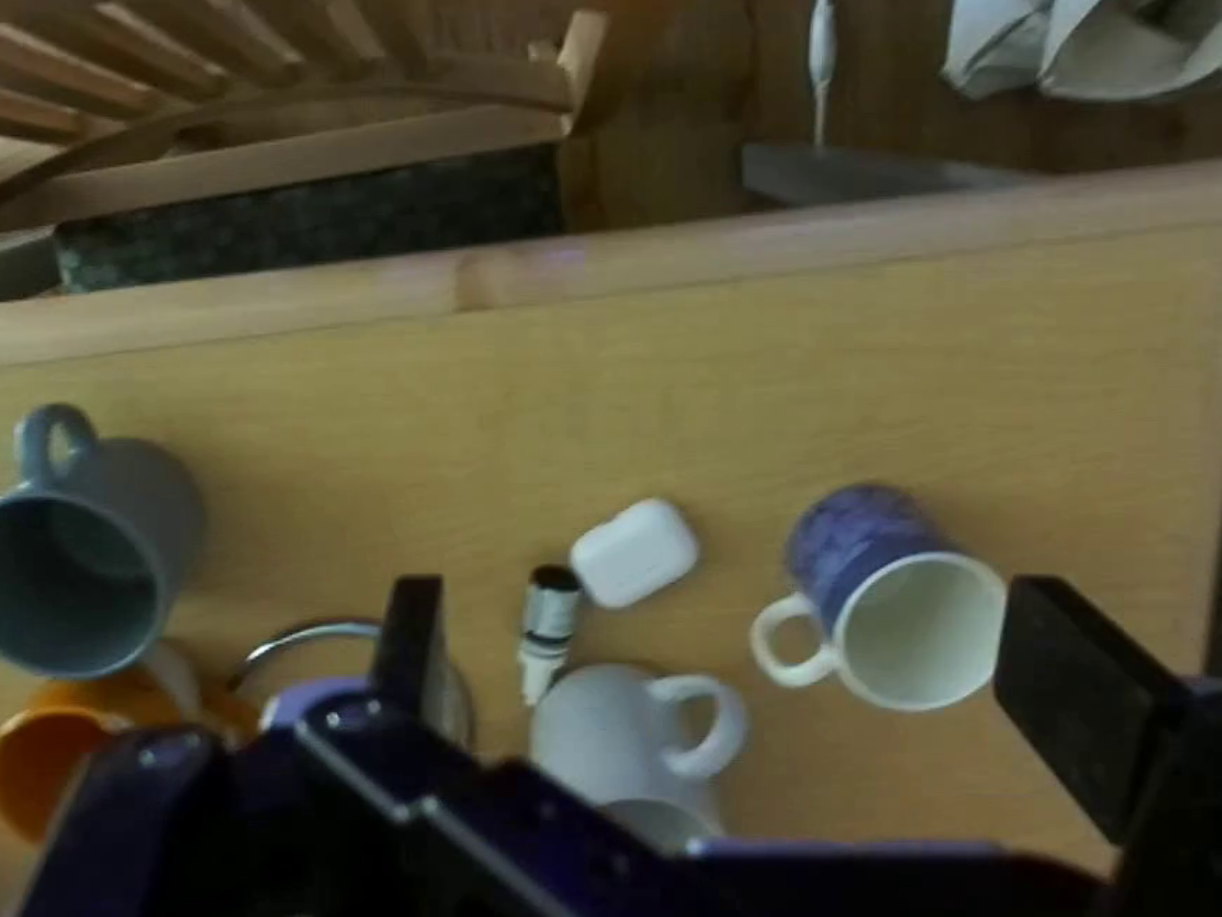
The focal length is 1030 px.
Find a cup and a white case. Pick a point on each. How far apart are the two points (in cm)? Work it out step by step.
Cup: pixel (38, 757), depth: about 50.3 cm
White case: pixel (635, 552), depth: about 51.7 cm
Offset across the image: about 30.9 cm
Depth offset = 51.7 - 50.3 = 1.4 cm
Distance = sqrt(offset across the image^2 + depth offset^2) = sqrt(30.9^2 + 1.4^2) = 30.9 cm
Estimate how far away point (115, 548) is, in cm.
52.2
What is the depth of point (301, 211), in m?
0.775
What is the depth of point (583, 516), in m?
0.528
